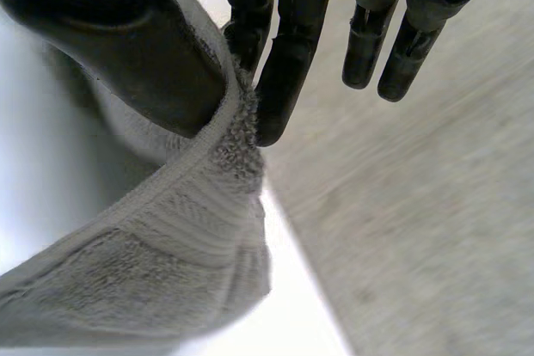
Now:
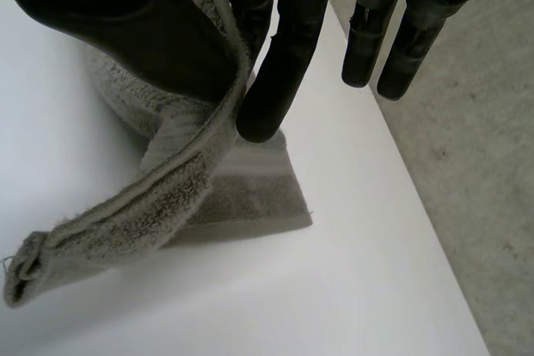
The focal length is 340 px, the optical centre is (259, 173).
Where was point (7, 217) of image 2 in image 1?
out of view
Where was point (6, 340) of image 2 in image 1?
out of view
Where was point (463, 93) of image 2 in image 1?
[378, 227]
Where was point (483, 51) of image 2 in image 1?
[391, 186]
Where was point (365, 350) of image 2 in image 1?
out of view
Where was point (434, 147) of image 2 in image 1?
[357, 287]
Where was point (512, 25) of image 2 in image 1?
[412, 164]
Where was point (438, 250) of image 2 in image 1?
out of view
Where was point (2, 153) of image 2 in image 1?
out of view
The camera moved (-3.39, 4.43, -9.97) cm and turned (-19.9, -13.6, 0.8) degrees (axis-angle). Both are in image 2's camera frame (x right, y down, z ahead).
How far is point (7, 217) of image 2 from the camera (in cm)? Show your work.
Match in image 1: out of view, so can't triangulate
Depth by eye ≈ 22.5 cm
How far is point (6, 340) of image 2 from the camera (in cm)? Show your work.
Match in image 1: out of view, so can't triangulate
Depth by eye ≈ 20.4 cm
